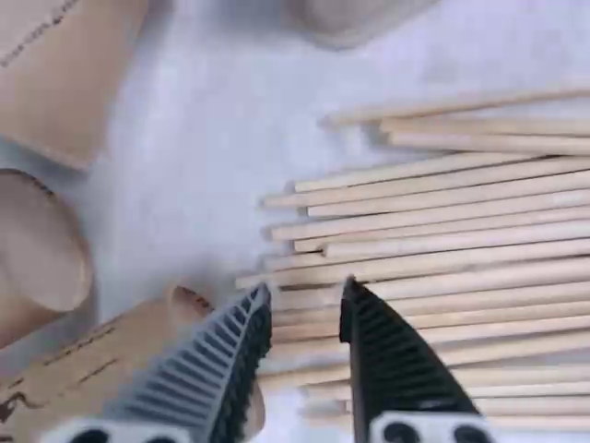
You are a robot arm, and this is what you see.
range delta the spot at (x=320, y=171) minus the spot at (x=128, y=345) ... 4.4 centimetres
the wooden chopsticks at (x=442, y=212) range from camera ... 14.8 centimetres
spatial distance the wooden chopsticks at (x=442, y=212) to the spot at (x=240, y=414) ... 9.8 centimetres
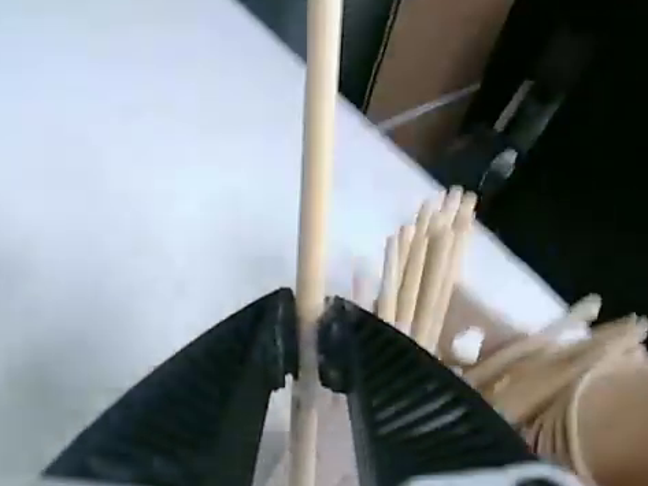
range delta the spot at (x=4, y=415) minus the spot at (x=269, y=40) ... -27.3 centimetres
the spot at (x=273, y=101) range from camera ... 53.1 centimetres
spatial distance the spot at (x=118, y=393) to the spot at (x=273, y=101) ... 28.7 centimetres
